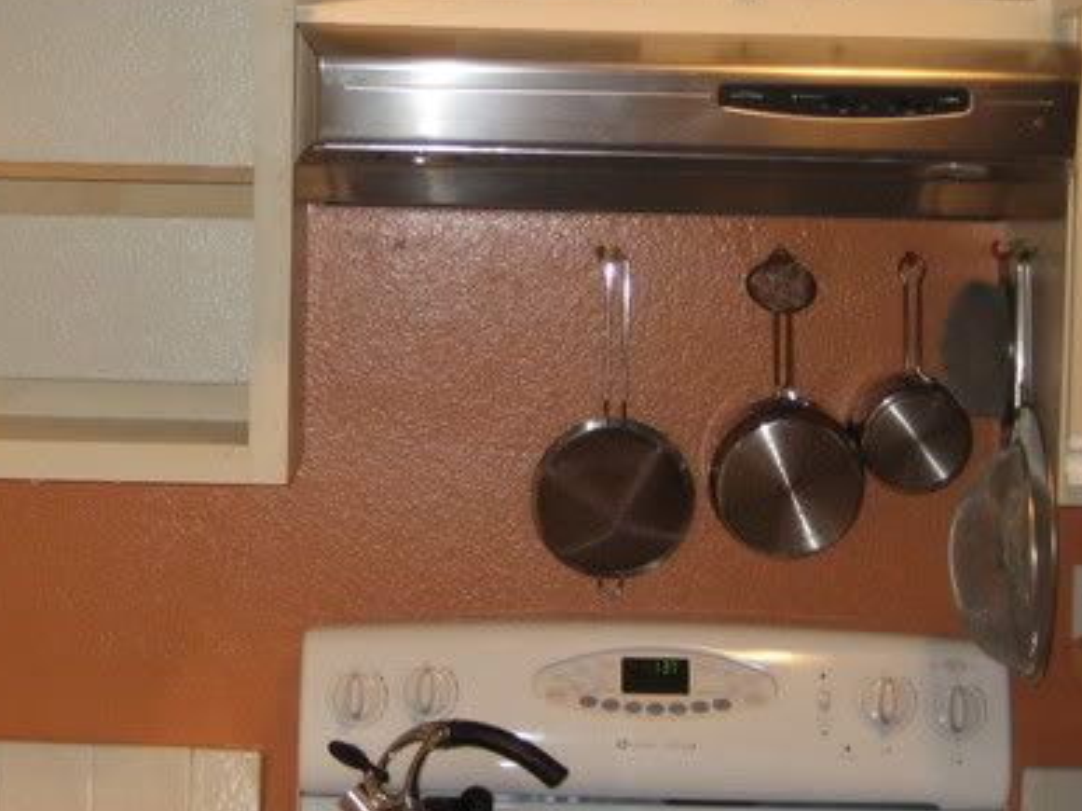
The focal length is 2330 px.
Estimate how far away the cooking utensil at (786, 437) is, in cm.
263.9
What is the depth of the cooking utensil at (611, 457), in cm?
263.7
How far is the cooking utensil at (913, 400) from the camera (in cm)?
261.9
